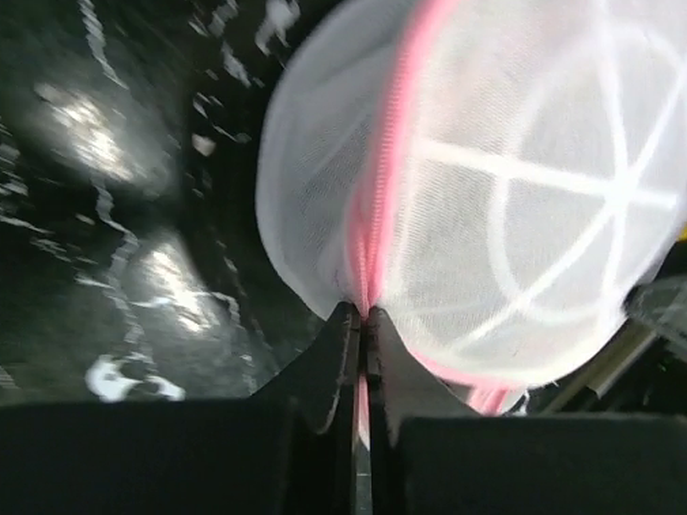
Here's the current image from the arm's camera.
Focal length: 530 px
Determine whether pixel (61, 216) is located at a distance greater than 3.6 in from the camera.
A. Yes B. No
A. Yes
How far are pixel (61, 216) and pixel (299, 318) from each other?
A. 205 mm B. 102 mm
B. 102 mm
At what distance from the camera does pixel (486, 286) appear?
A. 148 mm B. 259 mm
A. 148 mm
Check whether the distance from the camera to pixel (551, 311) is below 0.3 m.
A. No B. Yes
B. Yes
